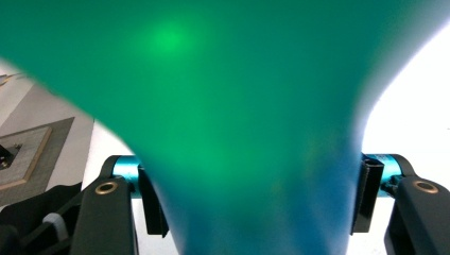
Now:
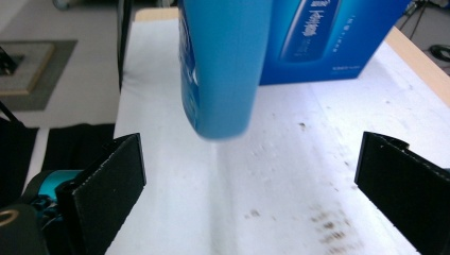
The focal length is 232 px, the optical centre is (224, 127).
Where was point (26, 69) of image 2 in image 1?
[23, 157]
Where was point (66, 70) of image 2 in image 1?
[64, 148]
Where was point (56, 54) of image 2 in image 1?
[54, 135]
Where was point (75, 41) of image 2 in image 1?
[72, 118]
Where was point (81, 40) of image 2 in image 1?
[77, 117]
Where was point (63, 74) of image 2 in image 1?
[61, 153]
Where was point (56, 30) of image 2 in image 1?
[53, 113]
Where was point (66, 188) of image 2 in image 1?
on the gripper
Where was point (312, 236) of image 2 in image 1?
out of view
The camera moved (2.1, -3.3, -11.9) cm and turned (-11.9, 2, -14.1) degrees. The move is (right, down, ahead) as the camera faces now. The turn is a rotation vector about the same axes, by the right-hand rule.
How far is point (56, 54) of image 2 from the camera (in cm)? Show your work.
In image 1: (54, 135)
Lens distortion: small
With the camera's turn undone = (54, 135) rotated by (11.9, -2, 14.1) degrees = (45, 41)
Parallax in y = 41 − 54 = -13 px
Pixels from centre = 41 − 127 = -86 px
Depth = (focal length × move down − pixels from centre × move ahead) ÷ parallax = (232 × (-3.3) − (-86) × (-11.9)) ÷ (-13) = (-765.6 − 1023.4) ÷ (-13) = -1789 ÷ (-13) = 137.6 cm
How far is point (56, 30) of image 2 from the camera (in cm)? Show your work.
In image 1: (53, 113)
Lens distortion: small
With the camera's turn undone = (53, 113) rotated by (11.9, -2, 14.1) degrees = (46, 16)
Parallax in y = 16 − 30 = -14 px
Pixels from centre = 16 − 127 = -111 px
Depth = (focal length × move down − pixels from centre × move ahead) ÷ parallax = (232 × (-3.3) − (-111) × (-11.9)) ÷ (-14) = (-765.6 − 1320.9) ÷ (-14) = -2086.5 ÷ (-14) = 149.0 cm
